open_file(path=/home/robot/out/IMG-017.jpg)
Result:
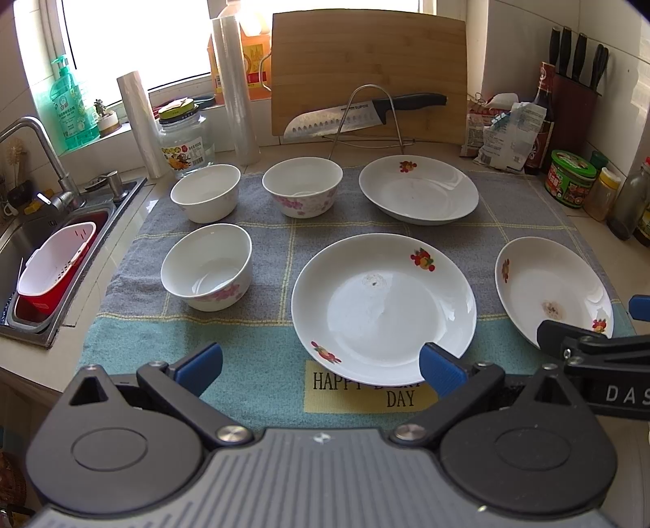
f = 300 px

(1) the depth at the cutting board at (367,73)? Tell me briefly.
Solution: 17.4 in.
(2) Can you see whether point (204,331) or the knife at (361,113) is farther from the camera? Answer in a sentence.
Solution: The farther one is the knife at (361,113).
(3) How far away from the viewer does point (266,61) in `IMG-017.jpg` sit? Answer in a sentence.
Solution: It's roughly 18.4 in from the lens.
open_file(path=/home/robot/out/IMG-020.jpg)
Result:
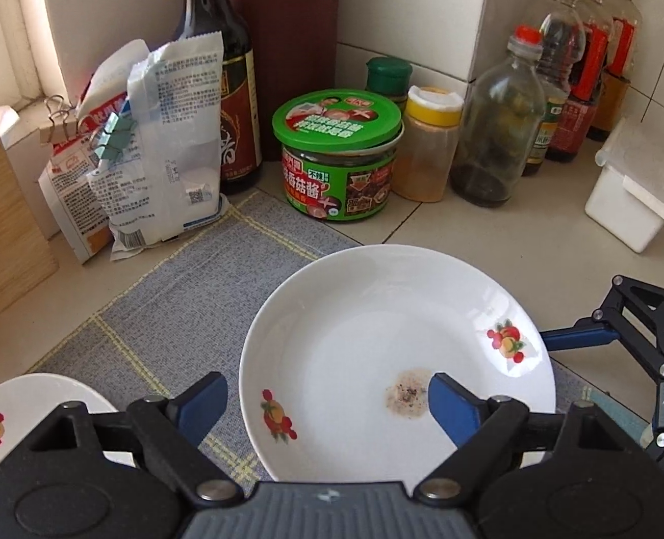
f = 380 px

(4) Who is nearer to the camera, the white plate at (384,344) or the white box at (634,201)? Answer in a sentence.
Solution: I'd say the white plate.
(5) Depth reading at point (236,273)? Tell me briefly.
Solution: About 11.0 in from the camera.
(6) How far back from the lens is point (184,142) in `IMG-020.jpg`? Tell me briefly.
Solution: 10.1 in, roughly.
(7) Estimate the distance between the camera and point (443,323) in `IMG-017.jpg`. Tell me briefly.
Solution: Maybe 11.5 in.
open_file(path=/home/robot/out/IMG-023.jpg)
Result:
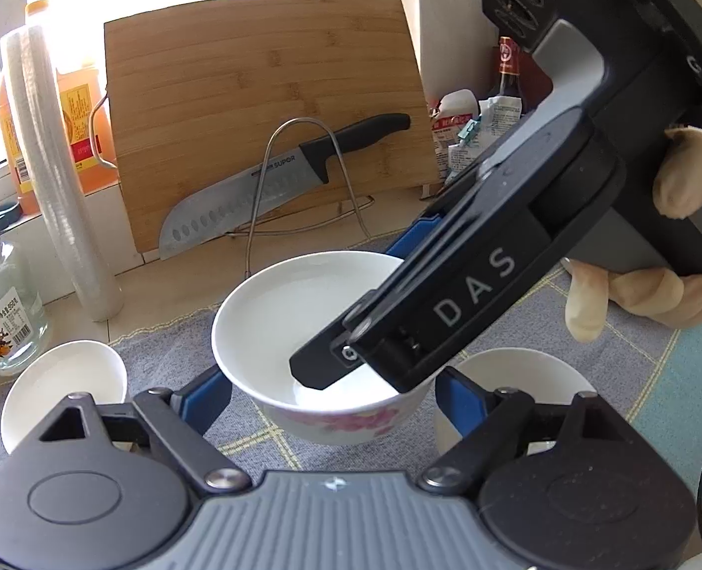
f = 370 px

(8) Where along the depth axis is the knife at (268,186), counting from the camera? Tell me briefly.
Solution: Approximately 13.8 in.
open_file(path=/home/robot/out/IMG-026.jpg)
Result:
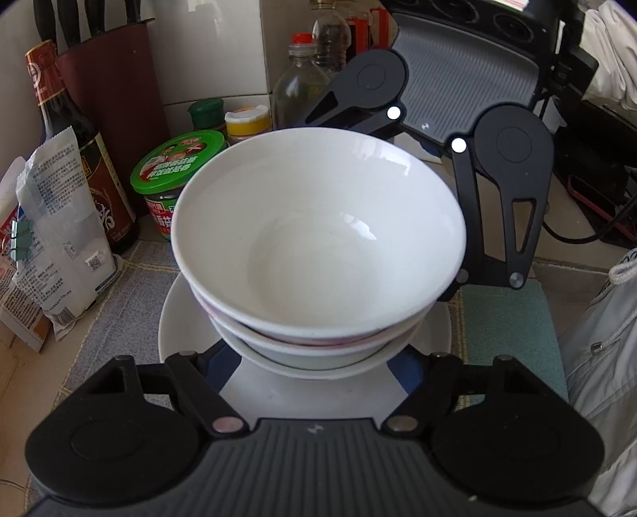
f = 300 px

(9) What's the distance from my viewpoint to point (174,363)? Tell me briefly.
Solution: 3.5 in from the camera.
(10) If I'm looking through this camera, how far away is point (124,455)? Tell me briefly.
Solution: Somewhere near 1.7 in.
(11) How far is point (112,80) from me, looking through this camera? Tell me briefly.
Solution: 7.8 in, roughly.
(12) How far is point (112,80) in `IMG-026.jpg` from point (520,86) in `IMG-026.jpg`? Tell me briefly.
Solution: Somewhere around 13.0 in.
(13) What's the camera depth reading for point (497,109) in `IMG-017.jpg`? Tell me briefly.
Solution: About 18.8 in from the camera.
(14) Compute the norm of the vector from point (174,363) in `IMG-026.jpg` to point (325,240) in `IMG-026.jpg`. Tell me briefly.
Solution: Roughly 3.5 in in a straight line.
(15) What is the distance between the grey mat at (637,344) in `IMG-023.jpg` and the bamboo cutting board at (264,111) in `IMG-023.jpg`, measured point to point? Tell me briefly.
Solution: roughly 17.0 in
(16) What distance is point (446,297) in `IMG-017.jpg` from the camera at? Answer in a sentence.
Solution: The camera is 12.1 in from point (446,297) in `IMG-017.jpg`.
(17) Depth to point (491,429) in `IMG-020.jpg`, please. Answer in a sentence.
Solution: It's 3.1 in away.
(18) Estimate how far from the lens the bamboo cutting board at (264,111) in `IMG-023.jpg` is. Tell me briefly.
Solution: 13.3 in from the camera.
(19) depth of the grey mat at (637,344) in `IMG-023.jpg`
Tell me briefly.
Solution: 10.8 in, roughly.
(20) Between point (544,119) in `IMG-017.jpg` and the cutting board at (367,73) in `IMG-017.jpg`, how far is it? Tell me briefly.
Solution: Somewhere around 14.0 in.
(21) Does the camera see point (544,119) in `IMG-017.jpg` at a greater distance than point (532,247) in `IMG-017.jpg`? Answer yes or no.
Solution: Yes
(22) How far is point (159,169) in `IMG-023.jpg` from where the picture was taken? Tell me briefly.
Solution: Approximately 12.2 in.
